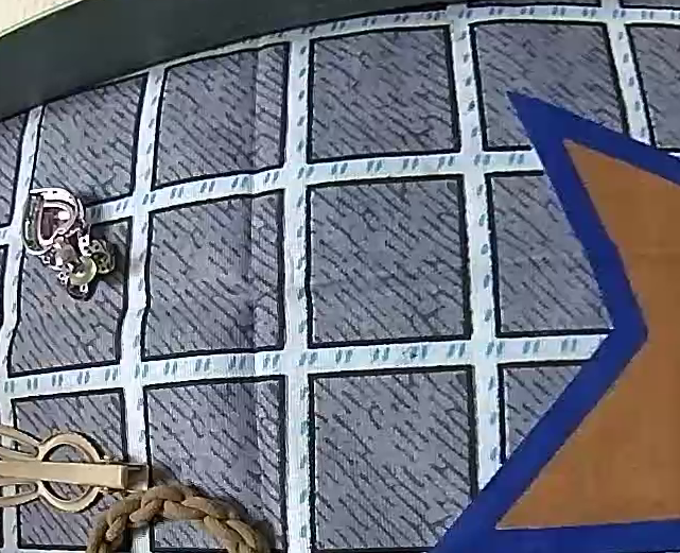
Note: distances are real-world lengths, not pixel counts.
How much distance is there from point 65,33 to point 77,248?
0.192 ft

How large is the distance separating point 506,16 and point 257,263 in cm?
9.0

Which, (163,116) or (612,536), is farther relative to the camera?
(163,116)

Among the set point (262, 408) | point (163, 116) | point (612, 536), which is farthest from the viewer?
point (163, 116)

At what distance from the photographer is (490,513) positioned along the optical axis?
0.126 meters

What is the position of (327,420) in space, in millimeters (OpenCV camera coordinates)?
(-3, 31, 137)

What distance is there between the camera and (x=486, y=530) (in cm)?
12.5

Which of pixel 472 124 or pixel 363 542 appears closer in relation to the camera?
pixel 363 542

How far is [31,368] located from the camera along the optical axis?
15.5 cm

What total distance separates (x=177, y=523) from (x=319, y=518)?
0.110ft

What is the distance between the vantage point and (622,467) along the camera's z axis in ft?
0.405

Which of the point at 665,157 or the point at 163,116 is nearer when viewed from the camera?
the point at 665,157

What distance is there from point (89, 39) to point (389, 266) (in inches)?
4.01

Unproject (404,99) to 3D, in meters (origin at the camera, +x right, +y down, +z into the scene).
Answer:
(0.015, -0.044, 0.155)

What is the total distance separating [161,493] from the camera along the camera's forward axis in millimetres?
139

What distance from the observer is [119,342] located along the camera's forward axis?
0.152 m

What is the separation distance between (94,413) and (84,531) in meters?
0.029

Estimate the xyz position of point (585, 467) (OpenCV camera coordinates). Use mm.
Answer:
(51, 38, 125)

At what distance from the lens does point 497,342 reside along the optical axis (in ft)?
0.444

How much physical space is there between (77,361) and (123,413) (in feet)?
0.063

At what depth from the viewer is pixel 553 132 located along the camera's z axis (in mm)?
147

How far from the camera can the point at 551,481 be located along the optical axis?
125mm

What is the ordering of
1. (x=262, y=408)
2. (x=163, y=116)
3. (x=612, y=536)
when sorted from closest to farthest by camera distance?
(x=612, y=536) < (x=262, y=408) < (x=163, y=116)
